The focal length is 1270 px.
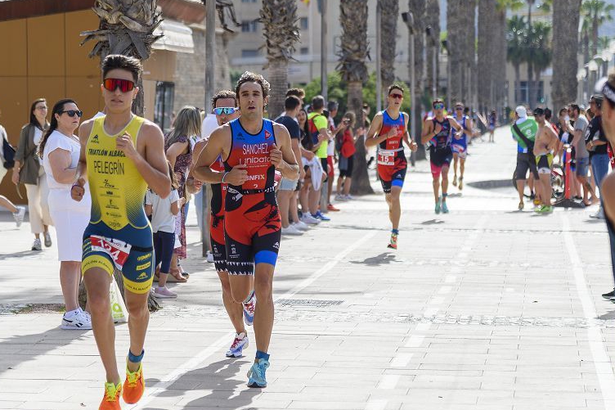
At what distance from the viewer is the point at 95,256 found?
6752mm

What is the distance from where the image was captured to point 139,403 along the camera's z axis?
23.6 feet

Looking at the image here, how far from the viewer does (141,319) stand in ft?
23.0

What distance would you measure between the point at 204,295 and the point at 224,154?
4041 mm

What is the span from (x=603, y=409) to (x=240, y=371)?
2404 millimetres

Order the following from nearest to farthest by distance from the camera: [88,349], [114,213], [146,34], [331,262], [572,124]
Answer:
[114,213], [88,349], [146,34], [331,262], [572,124]

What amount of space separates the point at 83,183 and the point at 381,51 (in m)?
28.6

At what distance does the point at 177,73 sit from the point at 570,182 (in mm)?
8575

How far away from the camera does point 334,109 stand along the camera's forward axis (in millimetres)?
22058

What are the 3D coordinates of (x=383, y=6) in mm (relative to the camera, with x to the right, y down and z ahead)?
(2137, -5613, 35811)

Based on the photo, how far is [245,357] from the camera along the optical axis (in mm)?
8691

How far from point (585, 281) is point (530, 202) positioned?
492 inches

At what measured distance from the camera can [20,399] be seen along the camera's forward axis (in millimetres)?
7266

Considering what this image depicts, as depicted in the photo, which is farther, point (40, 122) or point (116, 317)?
point (40, 122)

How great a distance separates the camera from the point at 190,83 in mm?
27724

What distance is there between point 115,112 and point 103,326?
3.79 ft

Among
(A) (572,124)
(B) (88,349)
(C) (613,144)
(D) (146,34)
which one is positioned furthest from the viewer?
(A) (572,124)

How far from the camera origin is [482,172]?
38.0 meters

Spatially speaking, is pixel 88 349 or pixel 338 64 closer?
pixel 88 349

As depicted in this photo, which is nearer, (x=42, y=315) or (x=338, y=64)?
(x=42, y=315)

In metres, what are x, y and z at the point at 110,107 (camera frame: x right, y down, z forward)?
(-1.06, -0.52, 6.85)

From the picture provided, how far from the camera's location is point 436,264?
559 inches

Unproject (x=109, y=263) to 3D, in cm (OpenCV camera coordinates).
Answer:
(-105, 31, 676)
